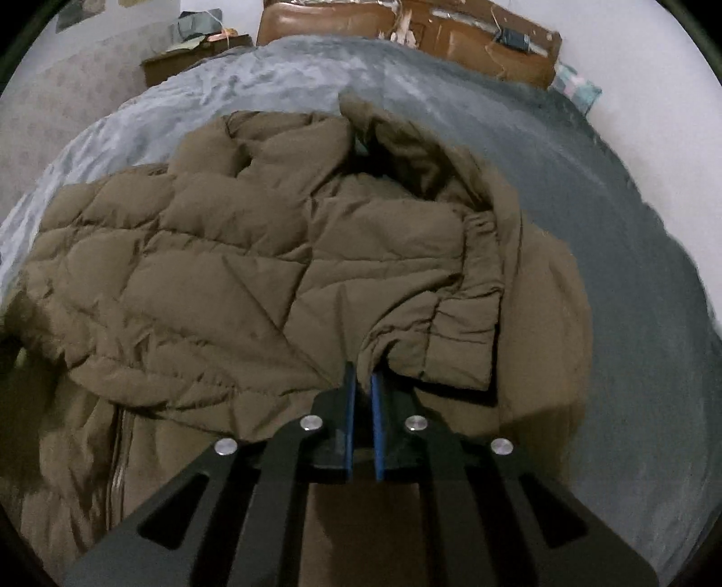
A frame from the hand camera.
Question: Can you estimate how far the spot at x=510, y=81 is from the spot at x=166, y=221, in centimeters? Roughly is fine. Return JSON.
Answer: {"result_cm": 161}

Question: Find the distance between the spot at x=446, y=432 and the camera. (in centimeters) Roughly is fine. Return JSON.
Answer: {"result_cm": 7}

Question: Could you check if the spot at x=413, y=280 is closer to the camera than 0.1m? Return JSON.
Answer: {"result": false}

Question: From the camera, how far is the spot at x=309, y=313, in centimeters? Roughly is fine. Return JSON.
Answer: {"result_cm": 15}

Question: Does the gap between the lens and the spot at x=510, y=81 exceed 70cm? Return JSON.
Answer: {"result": true}

